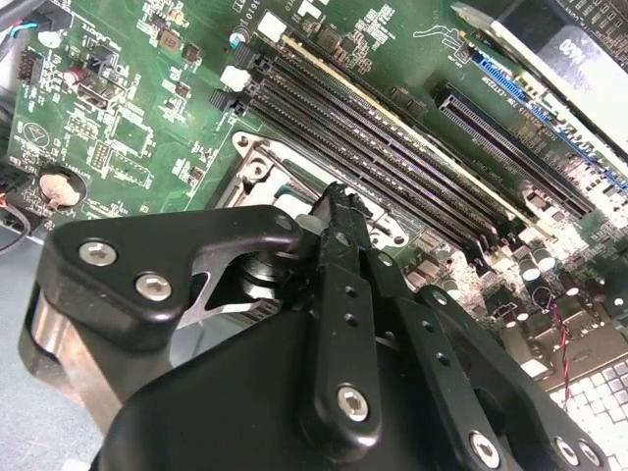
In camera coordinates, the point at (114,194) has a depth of 20.4 centimetres.
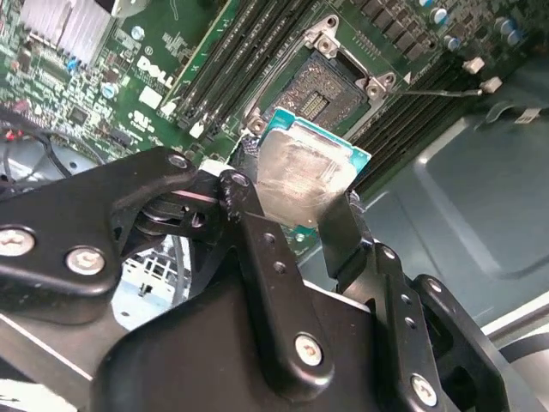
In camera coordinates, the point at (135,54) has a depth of 22.4 centimetres.
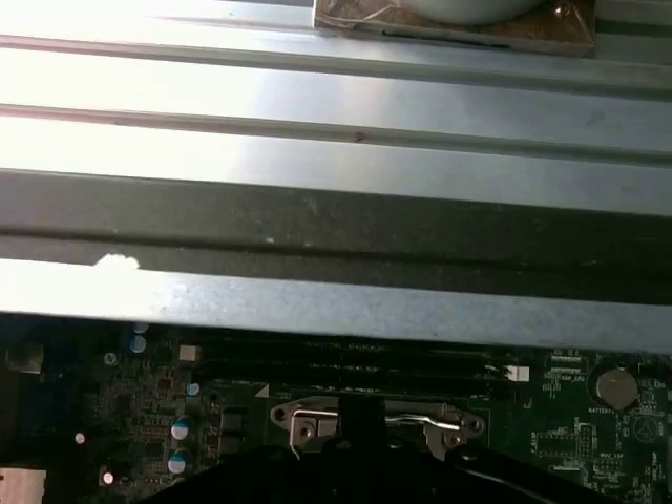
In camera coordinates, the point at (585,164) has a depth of 23.3 centimetres.
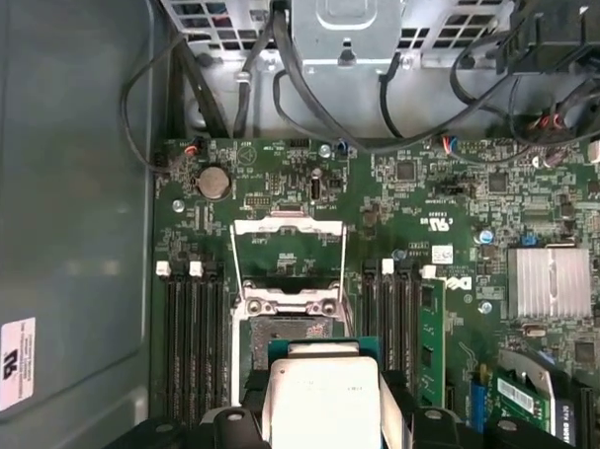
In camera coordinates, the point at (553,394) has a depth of 17.1 centimetres.
